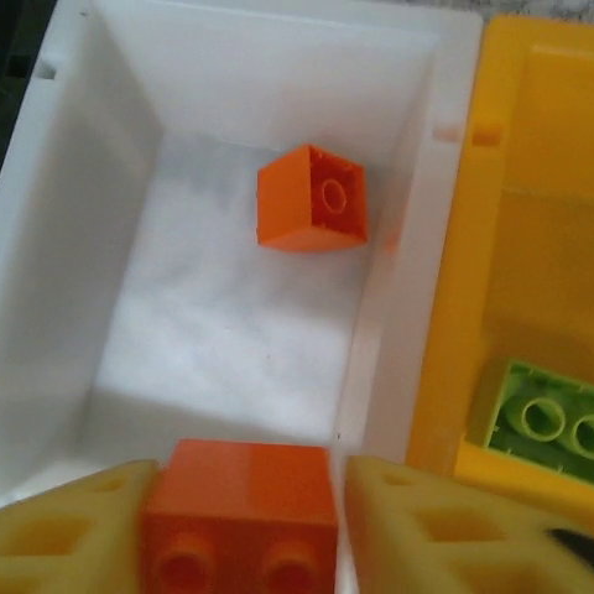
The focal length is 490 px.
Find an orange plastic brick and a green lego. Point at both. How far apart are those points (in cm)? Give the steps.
Orange plastic brick: at (312, 191), depth ≈ 17.3 cm
Green lego: at (548, 420), depth ≈ 15.3 cm
Offset across the image ≈ 10.7 cm
Depth offset = 17.3 − 15.3 = 2.0 cm
Distance = √(offset across the image² + depth offset²) = √(10.7² + 2.0²) = 10.9 cm
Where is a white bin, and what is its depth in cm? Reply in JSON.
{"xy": [125, 324], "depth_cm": 20.1}
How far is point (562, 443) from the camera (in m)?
0.153
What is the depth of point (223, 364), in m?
0.192
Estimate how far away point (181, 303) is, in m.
0.198
